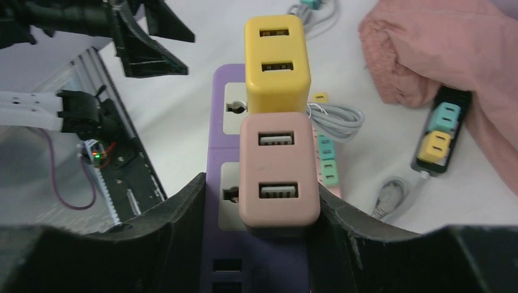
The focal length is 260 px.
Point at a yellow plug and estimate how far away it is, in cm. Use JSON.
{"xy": [277, 74], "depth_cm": 10.2}
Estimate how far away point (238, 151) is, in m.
0.13
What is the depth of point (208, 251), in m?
0.11
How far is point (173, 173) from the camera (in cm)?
58.8
